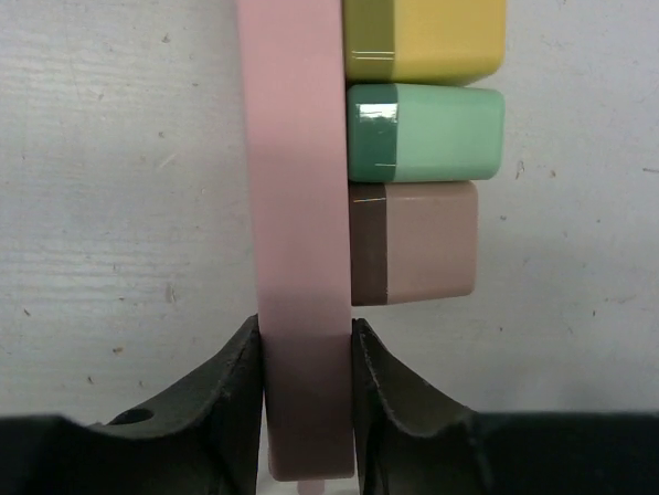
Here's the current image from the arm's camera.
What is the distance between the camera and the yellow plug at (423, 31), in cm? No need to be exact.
Close to 11 centimetres.

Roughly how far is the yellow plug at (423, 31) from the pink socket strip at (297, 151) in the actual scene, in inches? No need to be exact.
That's roughly 2 inches.

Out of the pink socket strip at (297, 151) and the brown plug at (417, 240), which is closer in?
That's the pink socket strip.

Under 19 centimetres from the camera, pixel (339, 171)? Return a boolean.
true

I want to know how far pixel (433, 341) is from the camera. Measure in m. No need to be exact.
Somewhere near 0.18 metres.

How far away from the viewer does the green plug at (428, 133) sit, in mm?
Roughly 119 millimetres from the viewpoint.

